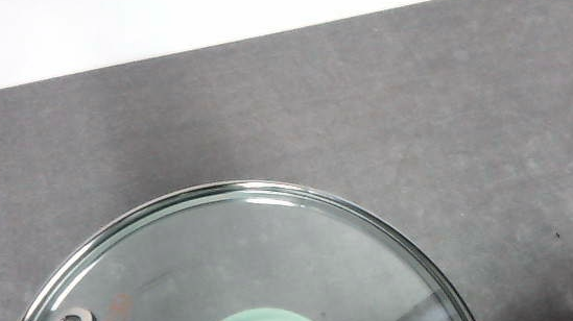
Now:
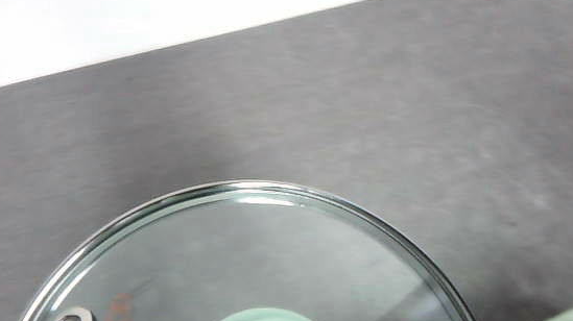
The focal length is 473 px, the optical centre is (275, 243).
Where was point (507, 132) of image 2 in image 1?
[553, 143]
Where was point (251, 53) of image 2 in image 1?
[298, 54]
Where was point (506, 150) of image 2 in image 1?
[552, 161]
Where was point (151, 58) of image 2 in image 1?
[200, 56]
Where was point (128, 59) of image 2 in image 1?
[178, 56]
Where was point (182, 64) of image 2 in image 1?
[230, 62]
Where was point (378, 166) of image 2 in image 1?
[423, 171]
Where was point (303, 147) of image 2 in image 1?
[348, 149]
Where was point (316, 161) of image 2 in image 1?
[362, 163]
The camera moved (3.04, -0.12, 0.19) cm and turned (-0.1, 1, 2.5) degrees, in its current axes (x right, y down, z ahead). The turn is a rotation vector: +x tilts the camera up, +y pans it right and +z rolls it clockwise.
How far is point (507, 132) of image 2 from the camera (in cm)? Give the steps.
In image 1: (553, 143)
Lens distortion: small
With the camera's turn undone = (553, 143) rotated by (0.1, -1, -2.5) degrees = (538, 131)
Disparity in x = 538 - 507 = 31 px
Pixels from centre = 538 - 275 = 263 px
Depth = (focal length · move right - pixels from centre · move ahead) / disparity = (473 · 3.04 - 263 · 0.19) / 31 = (1437.92 - 49.97) / 31 = 1387.95 / 31 = 44.8 cm
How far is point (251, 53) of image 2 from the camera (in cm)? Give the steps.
In image 1: (298, 54)
Lens distortion: small
With the camera's turn undone = (298, 54) rotated by (0.1, -1, -2.5) degrees = (281, 53)
Disparity in x = 281 - 251 = 30 px
Pixels from centre = 281 - 275 = 6 px
Depth = (focal length · move right - pixels from centre · move ahead) / disparity = (473 · 3.04 - 6 · 0.19) / 30 = (1437.92 - 1.14) / 30 = 1436.78 / 30 = 47.9 cm
